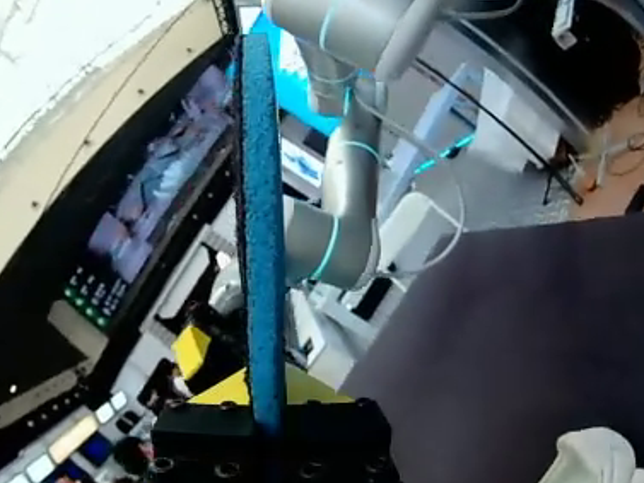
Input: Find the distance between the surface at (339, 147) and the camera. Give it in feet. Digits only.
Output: 2.0
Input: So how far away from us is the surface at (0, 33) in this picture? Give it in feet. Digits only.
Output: 8.8
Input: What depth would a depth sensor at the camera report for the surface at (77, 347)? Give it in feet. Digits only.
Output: 18.9
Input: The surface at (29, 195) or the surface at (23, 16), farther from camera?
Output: surface at (29, 195)
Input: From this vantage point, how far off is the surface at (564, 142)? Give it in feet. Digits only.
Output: 5.6
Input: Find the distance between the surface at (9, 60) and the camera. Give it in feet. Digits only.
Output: 10.0
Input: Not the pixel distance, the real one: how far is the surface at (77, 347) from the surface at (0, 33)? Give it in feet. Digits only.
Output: 19.2
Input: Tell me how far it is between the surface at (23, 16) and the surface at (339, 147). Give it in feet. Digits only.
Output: 17.1
